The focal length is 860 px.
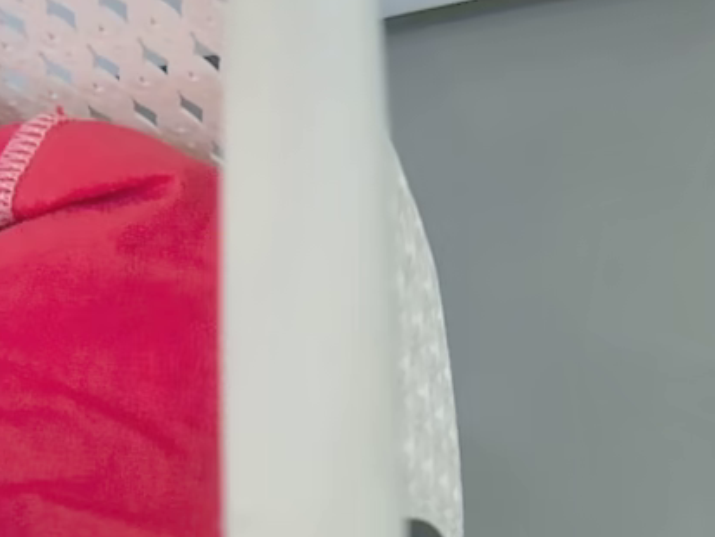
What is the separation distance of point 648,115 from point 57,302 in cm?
14.0

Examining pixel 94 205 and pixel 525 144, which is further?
pixel 525 144

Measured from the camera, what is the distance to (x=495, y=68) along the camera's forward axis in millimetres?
225

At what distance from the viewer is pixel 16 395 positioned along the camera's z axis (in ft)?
0.538

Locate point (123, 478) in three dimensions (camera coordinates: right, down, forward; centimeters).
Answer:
(-4.5, 4.1, 16.0)

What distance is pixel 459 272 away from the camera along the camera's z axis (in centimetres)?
21.2

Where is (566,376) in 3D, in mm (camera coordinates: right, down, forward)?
(48, 25, 195)

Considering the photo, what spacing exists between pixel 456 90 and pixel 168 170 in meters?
0.088

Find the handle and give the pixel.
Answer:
[298,213]

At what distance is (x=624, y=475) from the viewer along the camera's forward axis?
185 millimetres

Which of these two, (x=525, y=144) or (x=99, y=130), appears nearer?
(x=99, y=130)

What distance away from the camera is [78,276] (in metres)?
0.165

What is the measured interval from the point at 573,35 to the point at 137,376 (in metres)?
0.135

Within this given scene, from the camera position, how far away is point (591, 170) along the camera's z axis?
0.683 ft

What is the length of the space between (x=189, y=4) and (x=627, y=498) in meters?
0.134

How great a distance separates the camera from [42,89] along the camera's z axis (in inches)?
7.17

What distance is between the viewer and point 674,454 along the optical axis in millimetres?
182
